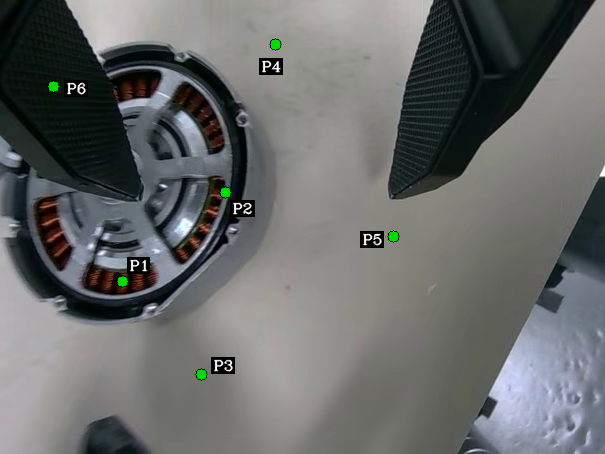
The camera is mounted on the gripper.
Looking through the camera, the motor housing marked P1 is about 116 mm away.
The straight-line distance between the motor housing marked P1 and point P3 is 44 mm.
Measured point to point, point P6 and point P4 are 100 mm apart.
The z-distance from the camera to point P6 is 66 mm.
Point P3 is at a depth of 132 mm.
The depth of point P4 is 148 mm.
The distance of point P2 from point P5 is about 56 mm.
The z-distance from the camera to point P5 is 125 mm.
